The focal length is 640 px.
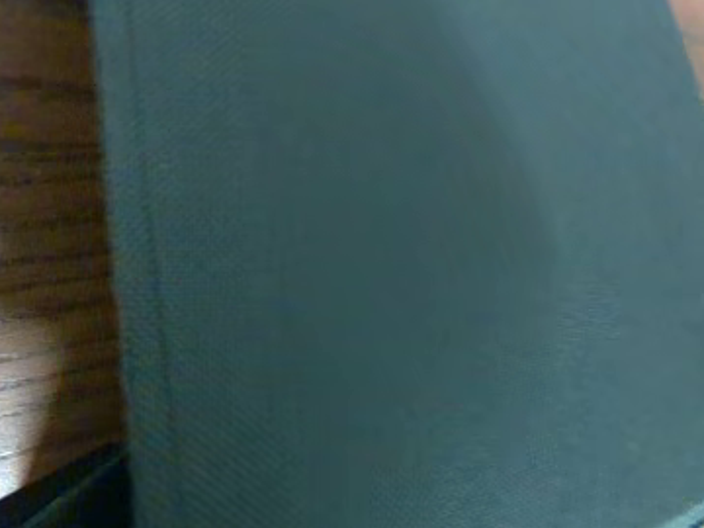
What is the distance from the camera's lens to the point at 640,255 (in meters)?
0.154

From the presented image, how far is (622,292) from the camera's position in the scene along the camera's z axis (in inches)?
5.68

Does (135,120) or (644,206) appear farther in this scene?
(644,206)

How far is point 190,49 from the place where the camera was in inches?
4.03

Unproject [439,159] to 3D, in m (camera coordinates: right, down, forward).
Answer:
(0.018, -0.021, 0.126)

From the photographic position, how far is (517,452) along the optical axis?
0.357 feet

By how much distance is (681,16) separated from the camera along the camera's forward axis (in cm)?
23.9

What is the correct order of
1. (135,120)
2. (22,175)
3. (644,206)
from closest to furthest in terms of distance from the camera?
(135,120) → (22,175) → (644,206)

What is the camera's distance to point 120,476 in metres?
0.096

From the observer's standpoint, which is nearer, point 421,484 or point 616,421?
point 421,484

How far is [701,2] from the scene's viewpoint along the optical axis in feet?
0.807

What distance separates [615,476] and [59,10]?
13.6 centimetres

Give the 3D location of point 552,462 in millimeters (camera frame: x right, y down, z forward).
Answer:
(37, 36, 113)

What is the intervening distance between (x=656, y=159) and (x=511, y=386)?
0.100m

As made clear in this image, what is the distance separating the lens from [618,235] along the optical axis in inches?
5.96

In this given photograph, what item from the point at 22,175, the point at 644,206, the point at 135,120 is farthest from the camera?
the point at 644,206

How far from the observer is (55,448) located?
0.439ft

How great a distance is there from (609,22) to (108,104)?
15.4 centimetres

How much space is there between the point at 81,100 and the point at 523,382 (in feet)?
0.323

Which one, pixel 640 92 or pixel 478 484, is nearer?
pixel 478 484

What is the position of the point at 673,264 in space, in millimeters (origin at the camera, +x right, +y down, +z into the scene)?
(86, 0, 161)

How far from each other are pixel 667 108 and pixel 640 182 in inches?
1.66

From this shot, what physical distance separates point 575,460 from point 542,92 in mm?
89
